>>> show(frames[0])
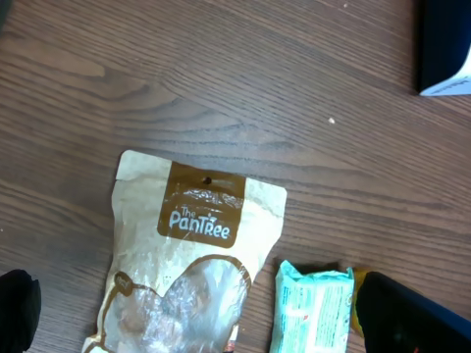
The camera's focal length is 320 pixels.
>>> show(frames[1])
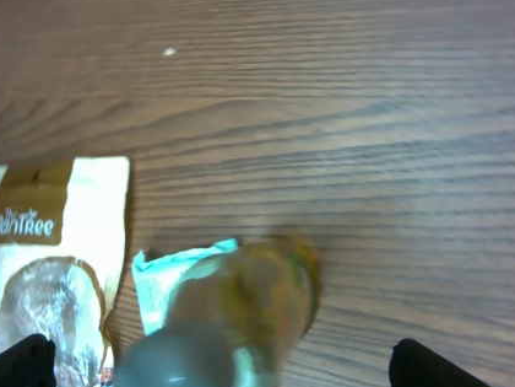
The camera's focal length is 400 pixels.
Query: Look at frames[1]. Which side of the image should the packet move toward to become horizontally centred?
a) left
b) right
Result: b
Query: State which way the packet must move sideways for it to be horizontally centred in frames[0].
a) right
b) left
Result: b
